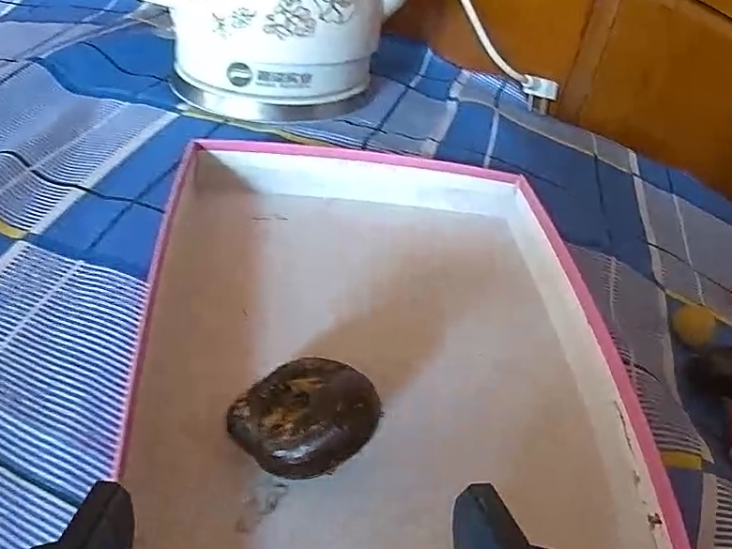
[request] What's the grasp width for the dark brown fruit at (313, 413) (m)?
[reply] Approximately 0.045 meters.
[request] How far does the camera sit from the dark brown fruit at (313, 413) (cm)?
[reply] Approximately 17.8 centimeters.
